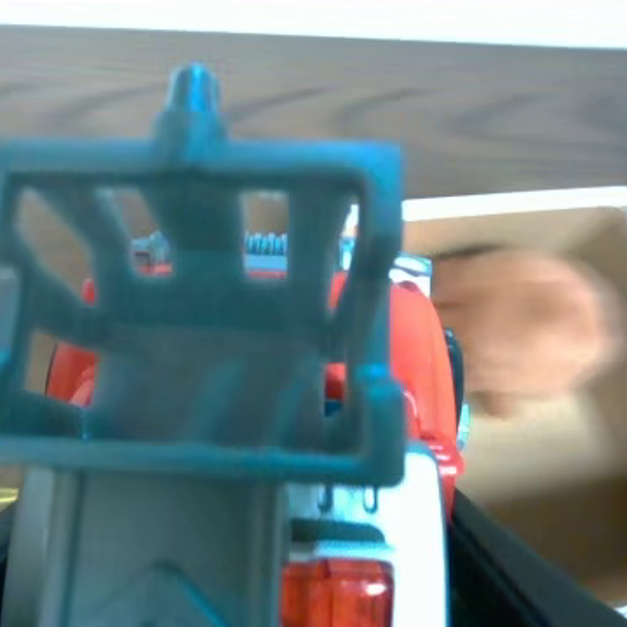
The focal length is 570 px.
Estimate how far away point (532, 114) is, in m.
0.483
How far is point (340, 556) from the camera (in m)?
0.070
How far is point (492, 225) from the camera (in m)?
0.290
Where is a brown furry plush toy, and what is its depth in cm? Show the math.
Pixel: (530, 307)
Opposite edges: (507, 250), (561, 392)
Apparent size = sqrt((561 - 507)^2 + (392 - 250)^2) = 152 px
Actual size ≈ 7.8 cm
Distance = focal length * actual size / apparent size = 570 * 7.8 / 152 = 29.2 cm
